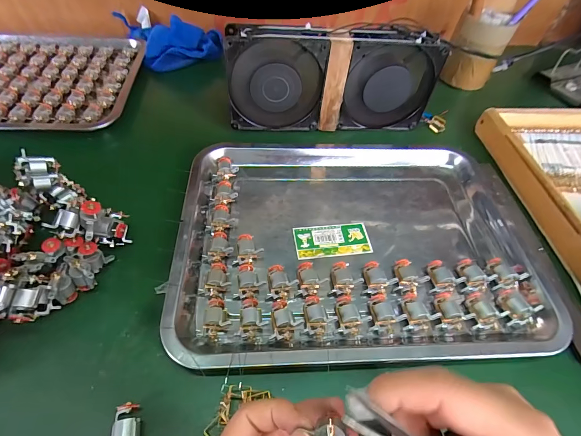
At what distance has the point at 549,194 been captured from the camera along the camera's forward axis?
35.5 centimetres

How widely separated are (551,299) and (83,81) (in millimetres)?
636

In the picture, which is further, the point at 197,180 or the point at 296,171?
the point at 296,171

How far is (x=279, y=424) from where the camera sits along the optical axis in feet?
0.59

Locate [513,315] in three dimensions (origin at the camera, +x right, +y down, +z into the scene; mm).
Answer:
(201, 88, 291)

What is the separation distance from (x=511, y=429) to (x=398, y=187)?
0.975 ft

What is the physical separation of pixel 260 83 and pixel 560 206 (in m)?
0.36

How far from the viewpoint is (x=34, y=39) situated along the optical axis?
54.5 centimetres

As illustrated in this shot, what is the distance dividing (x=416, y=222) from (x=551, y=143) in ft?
0.76

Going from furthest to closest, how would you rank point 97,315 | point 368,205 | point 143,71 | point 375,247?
point 143,71 → point 368,205 → point 375,247 → point 97,315

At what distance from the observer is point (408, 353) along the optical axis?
25.4 cm

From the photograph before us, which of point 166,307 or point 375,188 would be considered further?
point 375,188

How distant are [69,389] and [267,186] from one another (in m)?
0.26

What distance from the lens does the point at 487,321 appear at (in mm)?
283

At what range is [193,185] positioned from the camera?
35.9cm

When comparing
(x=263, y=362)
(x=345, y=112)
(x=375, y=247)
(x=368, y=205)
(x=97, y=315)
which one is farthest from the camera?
(x=345, y=112)

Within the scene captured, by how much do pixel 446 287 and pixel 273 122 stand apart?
11.55 inches

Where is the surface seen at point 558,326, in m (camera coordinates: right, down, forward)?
(0.230, 0.093, 0.277)

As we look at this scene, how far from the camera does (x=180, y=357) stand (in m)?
0.25

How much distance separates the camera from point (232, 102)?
41.5 cm

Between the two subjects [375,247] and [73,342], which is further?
[375,247]

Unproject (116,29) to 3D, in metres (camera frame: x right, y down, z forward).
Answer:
(-0.331, -0.359, 0.614)

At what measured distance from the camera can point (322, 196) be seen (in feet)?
1.25
